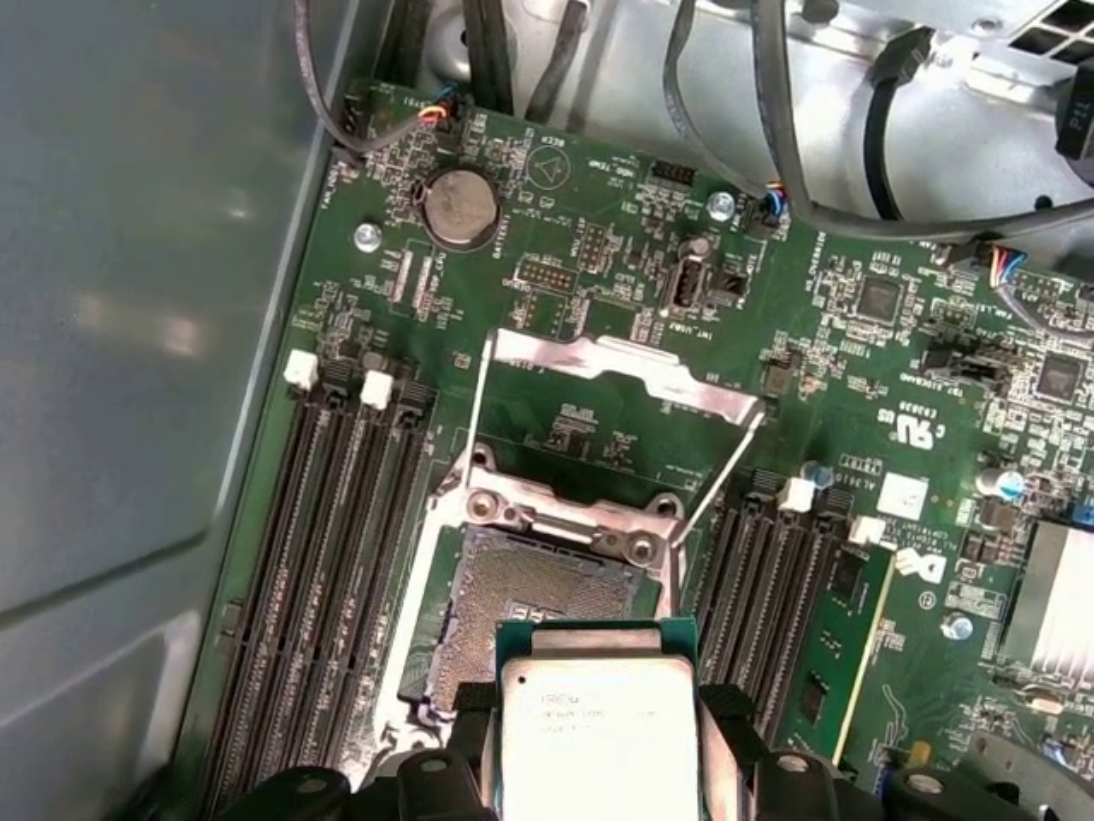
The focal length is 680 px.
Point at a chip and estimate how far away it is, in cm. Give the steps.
Pixel: (1062, 375)
Opposite edges: (1053, 398), (1066, 357)
Size in the image = √((1066 − 1053)² + (398 − 357)²) = 43 px
Actual size ≈ 1.2 cm
Distance from the camera = focal length × actual size / size in the image = 680 × 1.2 / 43 = 19.0 cm
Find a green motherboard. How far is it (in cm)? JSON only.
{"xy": [852, 606], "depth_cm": 17.4}
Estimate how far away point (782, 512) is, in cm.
18.6
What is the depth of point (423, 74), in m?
0.207
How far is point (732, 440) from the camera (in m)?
0.195
